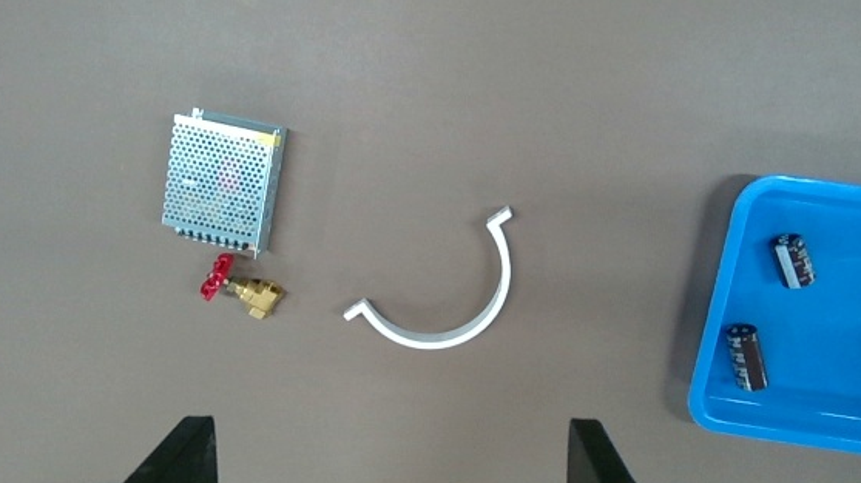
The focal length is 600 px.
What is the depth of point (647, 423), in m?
0.64
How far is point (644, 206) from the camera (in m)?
0.59
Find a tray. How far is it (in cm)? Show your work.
Location: (837, 335)
Edge pixels: (801, 443), (836, 183)
Apparent size = √((836 − 801)² + (443 − 183)²) = 262 px
Real size ≈ 26.3 cm
Distance from the camera = focal length × real size ÷ apparent size = 600 × 26.3 ÷ 262 = 60.2 cm
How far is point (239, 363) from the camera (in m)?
0.65
